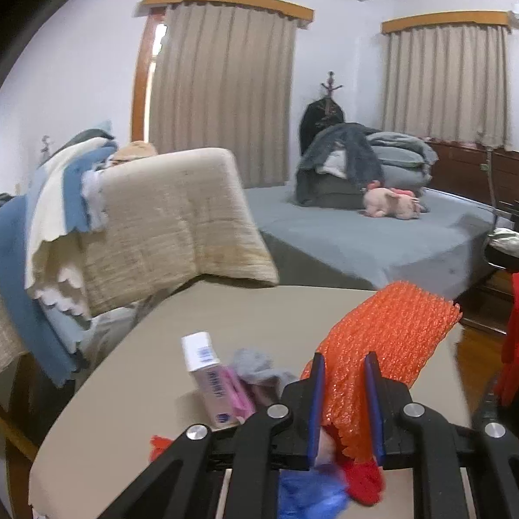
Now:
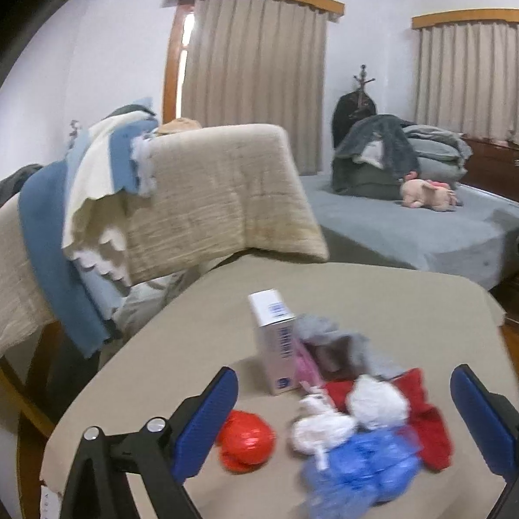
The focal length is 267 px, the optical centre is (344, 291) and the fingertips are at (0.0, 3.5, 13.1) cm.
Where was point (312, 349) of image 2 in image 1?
[248, 385]
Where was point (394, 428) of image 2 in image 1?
[320, 467]
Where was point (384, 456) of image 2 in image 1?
[308, 494]
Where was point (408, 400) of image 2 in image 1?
[333, 440]
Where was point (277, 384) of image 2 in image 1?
[217, 419]
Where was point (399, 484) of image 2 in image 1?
out of view
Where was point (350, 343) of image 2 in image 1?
[278, 383]
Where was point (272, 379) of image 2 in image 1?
[212, 414]
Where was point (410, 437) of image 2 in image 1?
[336, 475]
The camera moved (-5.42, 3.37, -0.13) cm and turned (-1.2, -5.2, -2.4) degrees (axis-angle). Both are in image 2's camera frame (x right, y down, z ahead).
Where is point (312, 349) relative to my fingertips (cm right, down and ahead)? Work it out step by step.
In image 1: (248, 385)
Lens distortion: too large to triangulate
Depth ~ 28.9 cm
Right of the camera = (x - centre x) * depth / focal length = (312 - 344) * 28.9 / 267 = -3.5 cm
Down from the camera = (y - centre y) * depth / focal length = (349 - 291) * 28.9 / 267 = 6.3 cm
Offset = (right, down, depth) - fingertips = (-3.5, 6.3, 28.9) - (0.0, 3.5, 13.1) = (-3.5, 2.8, 15.8) cm
Between the fingers? no
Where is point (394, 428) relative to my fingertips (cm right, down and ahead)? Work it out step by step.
In image 1: (320, 467)
Lens distortion: too large to triangulate
Depth ~ 21.3 cm
Right of the camera ~ 4.5 cm
Down from the camera ~ 12.3 cm
Offset = (right, down, depth) - fingertips = (4.5, 12.3, 21.3) - (0.0, 3.5, 13.1) = (4.5, 8.8, 8.2) cm
Between the fingers? no
